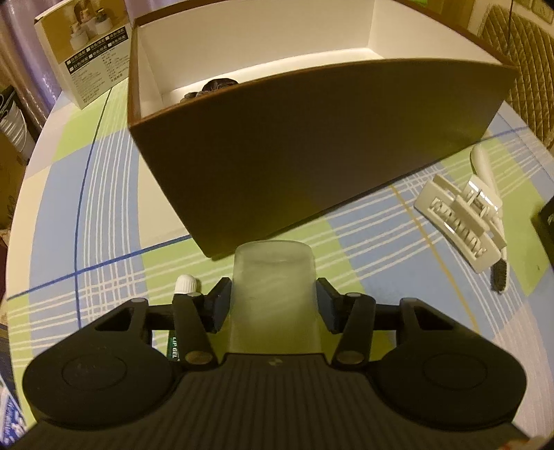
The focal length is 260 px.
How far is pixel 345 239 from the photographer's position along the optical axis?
186 mm

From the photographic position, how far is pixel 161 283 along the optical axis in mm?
172

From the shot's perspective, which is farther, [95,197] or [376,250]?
[95,197]

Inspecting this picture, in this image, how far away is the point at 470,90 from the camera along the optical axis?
0.137 m

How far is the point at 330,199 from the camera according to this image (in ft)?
0.589

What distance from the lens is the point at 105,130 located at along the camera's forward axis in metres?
0.261

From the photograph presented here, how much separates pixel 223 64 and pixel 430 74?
0.871 ft

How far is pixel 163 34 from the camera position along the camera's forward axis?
0.713ft

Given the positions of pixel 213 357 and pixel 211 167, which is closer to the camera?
pixel 213 357

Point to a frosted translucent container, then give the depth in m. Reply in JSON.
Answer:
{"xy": [274, 291], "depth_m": 0.133}

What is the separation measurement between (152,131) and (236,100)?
3.2 centimetres

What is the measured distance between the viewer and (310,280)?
136 millimetres

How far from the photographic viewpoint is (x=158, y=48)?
22.9 cm

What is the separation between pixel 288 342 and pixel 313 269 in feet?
0.143

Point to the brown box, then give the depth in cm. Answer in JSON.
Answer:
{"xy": [312, 138], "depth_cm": 11.9}

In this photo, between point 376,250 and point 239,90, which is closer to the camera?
point 239,90

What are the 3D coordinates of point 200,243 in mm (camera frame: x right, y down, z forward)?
(-45, 13, 154)

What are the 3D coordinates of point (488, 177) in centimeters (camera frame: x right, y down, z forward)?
(22.0, -4.6, 19.6)

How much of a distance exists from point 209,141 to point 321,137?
2.19 inches
